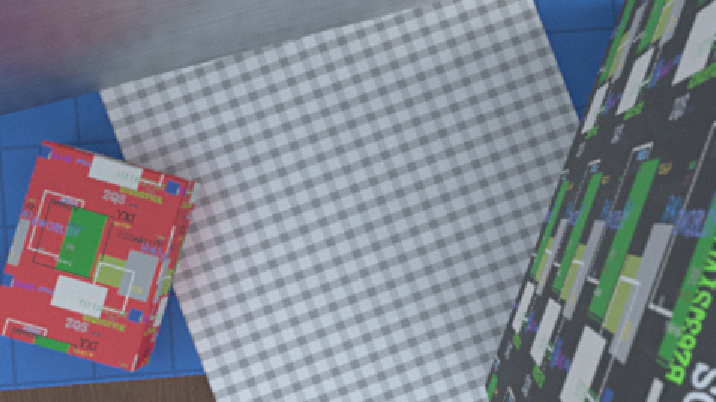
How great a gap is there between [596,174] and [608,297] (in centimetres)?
11.5

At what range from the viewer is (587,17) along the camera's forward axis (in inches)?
20.00

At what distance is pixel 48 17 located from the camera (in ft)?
1.231

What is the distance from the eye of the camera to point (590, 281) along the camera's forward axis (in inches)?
12.25

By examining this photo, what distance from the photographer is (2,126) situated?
20.84 inches

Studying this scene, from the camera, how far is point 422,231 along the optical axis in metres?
0.512

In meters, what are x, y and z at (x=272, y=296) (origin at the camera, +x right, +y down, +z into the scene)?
(-0.041, 0.046, 0.517)

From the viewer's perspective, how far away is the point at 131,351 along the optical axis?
1.620ft

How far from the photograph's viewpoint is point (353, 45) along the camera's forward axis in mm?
516

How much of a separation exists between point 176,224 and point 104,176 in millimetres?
39

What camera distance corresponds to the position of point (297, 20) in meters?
0.477

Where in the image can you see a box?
(93, 257)

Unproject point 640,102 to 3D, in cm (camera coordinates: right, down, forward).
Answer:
(9.4, -3.3, 33.9)
